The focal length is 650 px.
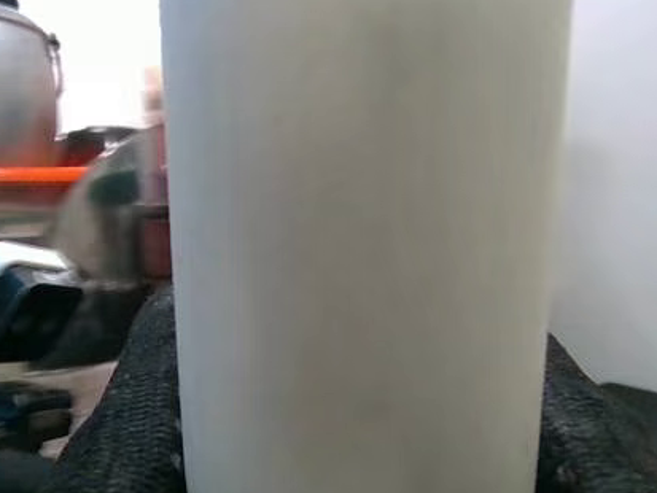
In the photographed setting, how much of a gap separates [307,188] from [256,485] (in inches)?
1.05

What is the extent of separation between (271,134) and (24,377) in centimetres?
25.3

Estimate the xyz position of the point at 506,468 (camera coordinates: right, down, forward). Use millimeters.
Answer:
(16, 20, 59)

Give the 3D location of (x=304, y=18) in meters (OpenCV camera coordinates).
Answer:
(-0.002, -0.020, 0.059)

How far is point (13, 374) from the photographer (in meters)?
0.26

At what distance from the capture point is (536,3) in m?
0.06

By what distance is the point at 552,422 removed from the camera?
2.59 inches

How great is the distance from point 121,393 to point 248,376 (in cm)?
1.7

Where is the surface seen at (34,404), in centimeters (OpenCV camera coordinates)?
(-12.6, 6.7, 26.1)

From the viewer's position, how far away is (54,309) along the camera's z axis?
0.858 feet

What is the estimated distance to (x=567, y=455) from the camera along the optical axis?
63 mm

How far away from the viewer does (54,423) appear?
10.47 inches

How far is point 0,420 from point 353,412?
248 mm

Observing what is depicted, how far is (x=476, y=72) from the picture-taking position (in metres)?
0.06

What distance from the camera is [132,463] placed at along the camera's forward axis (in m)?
0.06

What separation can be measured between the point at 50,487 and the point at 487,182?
1.96 inches

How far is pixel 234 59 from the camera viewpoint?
0.06m

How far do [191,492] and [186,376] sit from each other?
0.01 meters
